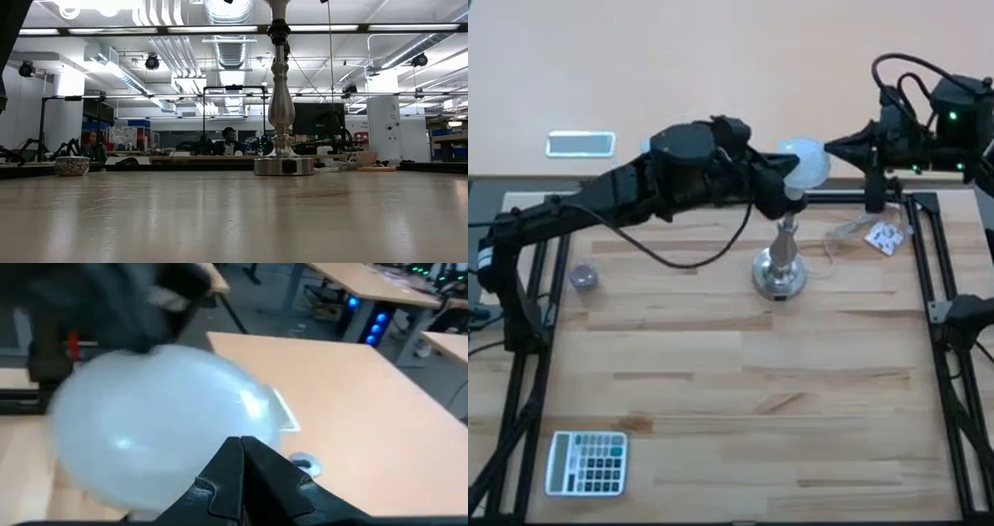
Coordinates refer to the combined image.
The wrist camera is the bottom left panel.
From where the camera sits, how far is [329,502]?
6.5 cm

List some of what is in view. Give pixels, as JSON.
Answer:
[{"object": "blurred bulb", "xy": [162, 434]}]

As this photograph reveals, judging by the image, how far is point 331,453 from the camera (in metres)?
0.76

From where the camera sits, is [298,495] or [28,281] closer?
[298,495]

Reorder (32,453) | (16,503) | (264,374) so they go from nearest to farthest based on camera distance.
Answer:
(16,503) < (32,453) < (264,374)

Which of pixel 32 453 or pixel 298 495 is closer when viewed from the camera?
pixel 298 495

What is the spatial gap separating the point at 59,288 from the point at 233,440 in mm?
83

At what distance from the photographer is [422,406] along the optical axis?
0.99m

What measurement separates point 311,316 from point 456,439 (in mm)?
2794

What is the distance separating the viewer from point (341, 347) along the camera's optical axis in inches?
48.12

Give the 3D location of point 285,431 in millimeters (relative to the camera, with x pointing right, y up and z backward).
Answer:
(121, -88, -789)

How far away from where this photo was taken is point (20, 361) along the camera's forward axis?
195.8 centimetres

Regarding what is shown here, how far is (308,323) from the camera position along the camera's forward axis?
335.1cm

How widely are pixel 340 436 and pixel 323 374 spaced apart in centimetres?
27.3

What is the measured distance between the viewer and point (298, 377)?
0.99 metres

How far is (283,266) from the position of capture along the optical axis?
410.2 cm

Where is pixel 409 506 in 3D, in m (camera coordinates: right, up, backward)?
(0.356, -0.227, -0.674)

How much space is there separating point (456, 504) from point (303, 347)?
64.2 cm
